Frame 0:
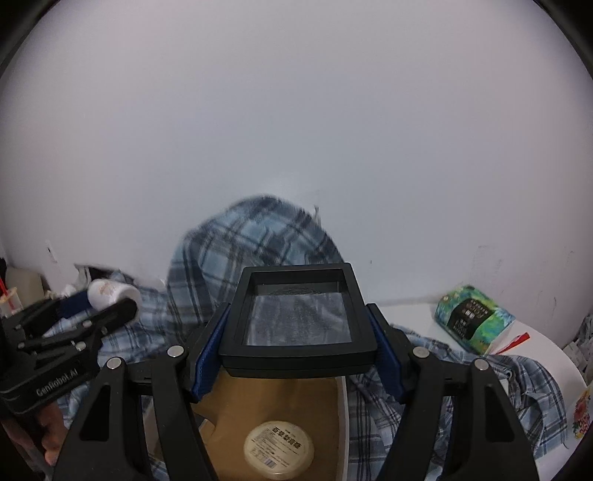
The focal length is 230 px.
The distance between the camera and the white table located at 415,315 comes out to 38 cm.
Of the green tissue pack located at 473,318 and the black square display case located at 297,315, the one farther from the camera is the green tissue pack.
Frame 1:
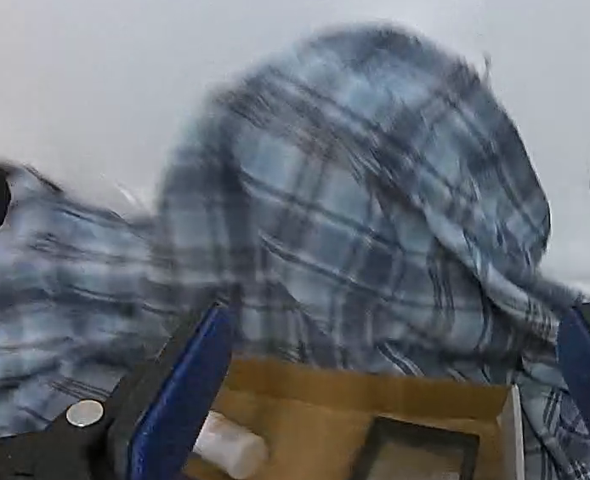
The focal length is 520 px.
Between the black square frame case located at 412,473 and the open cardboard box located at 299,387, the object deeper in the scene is the open cardboard box.
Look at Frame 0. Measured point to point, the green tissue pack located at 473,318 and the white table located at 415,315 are 12 cm apart.
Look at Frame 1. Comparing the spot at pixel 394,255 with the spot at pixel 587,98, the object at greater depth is the spot at pixel 587,98.
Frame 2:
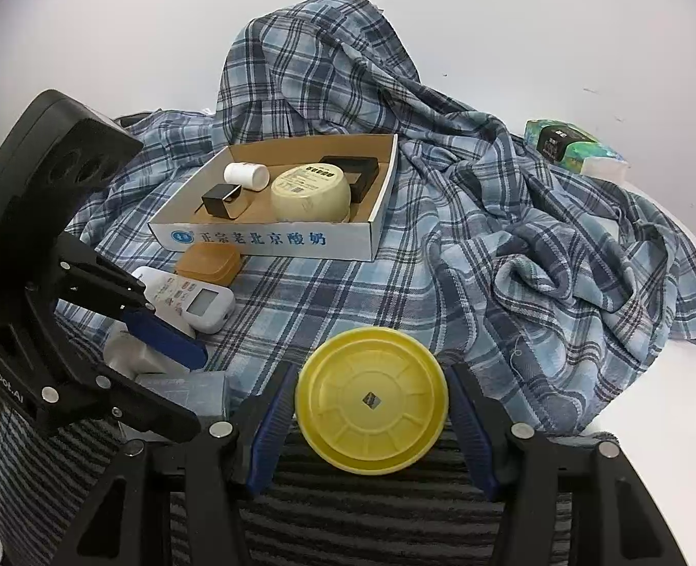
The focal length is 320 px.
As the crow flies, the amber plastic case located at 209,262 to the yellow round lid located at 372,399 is 20 cm.
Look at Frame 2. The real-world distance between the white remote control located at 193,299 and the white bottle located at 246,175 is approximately 18 cm.
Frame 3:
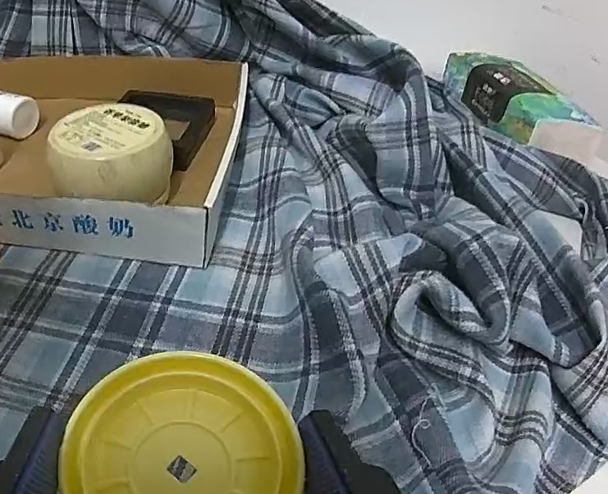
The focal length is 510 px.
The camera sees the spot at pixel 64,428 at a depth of 10 cm.
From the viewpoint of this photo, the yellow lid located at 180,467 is 11 cm away.
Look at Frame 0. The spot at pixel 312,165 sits 33 cm from the camera.
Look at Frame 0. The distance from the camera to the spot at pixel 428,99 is 26 cm.
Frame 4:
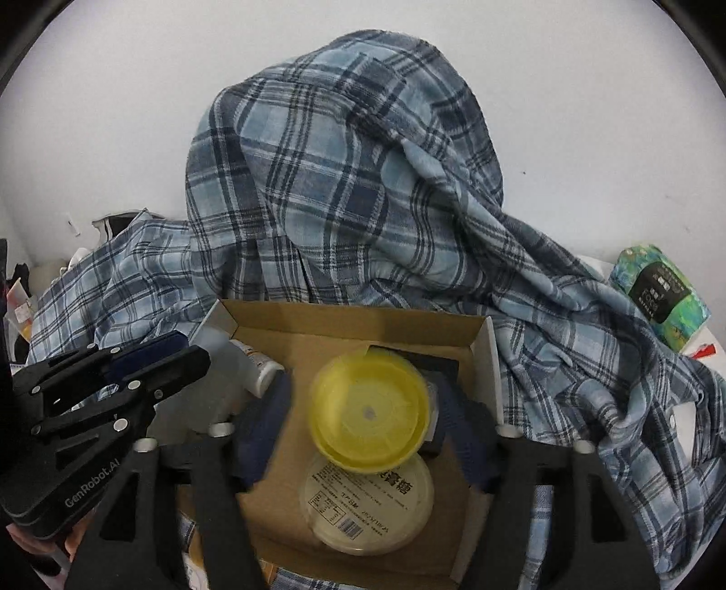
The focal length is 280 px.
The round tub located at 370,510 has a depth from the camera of 11 cm.
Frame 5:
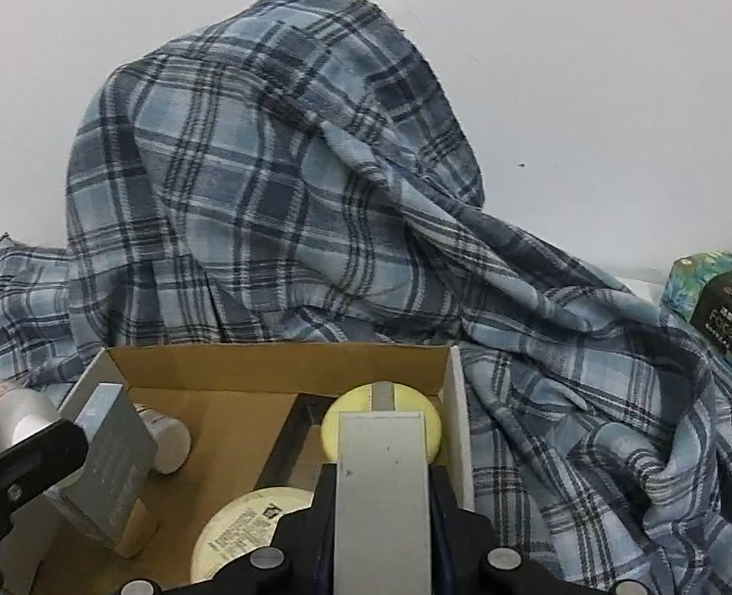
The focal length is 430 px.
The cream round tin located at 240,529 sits 14 cm from the camera.
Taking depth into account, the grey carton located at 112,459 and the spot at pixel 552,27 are 39 cm apart.
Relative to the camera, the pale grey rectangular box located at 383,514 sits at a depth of 8 cm.
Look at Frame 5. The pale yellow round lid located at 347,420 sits 9 cm from the camera.
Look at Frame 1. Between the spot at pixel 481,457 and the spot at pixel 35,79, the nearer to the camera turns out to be the spot at pixel 481,457.
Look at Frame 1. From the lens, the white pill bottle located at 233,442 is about 31 cm away.
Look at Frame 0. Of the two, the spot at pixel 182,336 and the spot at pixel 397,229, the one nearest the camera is the spot at pixel 182,336.
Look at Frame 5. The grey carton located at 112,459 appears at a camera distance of 16 cm.
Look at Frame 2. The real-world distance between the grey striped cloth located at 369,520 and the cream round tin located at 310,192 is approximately 23 cm.
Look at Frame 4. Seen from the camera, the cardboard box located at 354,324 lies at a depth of 22 cm.
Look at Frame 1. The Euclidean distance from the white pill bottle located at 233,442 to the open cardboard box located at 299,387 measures 7 cm.
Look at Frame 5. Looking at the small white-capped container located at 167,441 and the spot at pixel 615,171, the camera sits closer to the small white-capped container located at 167,441.
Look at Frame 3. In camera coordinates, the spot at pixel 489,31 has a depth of 49 cm.
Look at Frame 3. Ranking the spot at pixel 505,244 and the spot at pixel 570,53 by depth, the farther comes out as the spot at pixel 570,53.
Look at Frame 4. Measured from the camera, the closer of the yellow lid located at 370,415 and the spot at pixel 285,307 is the yellow lid located at 370,415.
